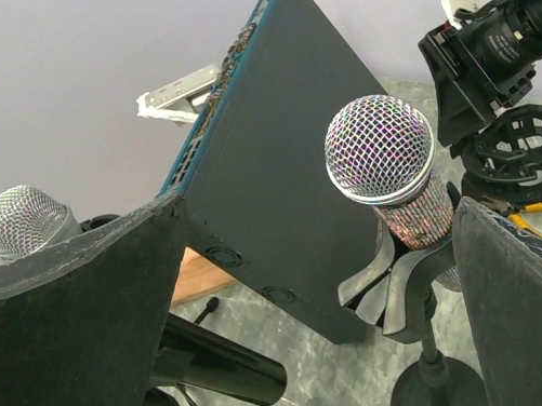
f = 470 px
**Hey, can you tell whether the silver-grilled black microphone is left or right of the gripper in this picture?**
left

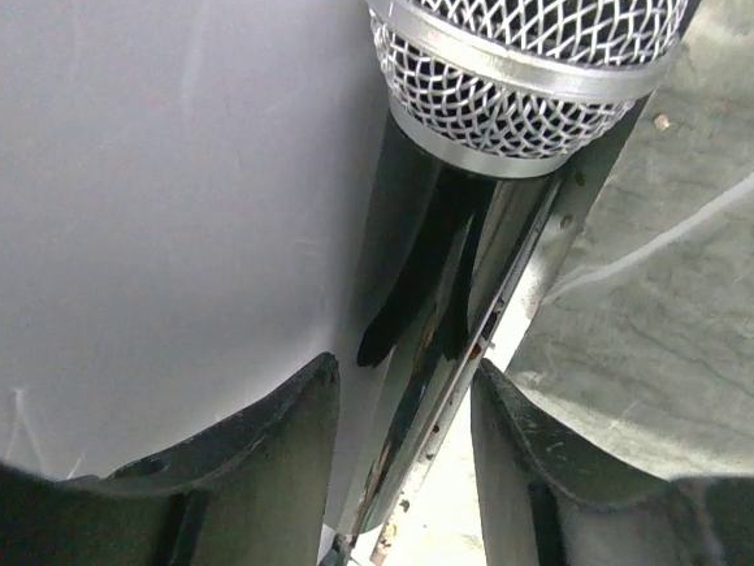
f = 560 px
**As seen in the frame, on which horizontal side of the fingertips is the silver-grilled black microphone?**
right

